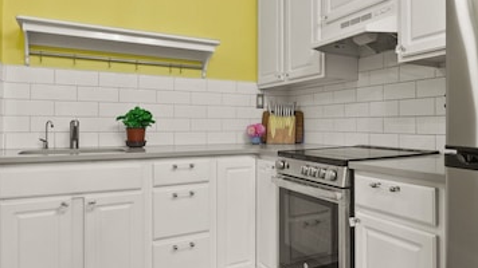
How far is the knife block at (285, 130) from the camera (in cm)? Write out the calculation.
Opposite edges: (261, 122), (304, 122)
Real size ≈ 33.9 cm
Size in the image = 304 - 261 = 43 px
Focal length ≈ 380 px
Depth = focal length * real size / size in the image = 380 * 33.9 / 43 = 299.6 cm
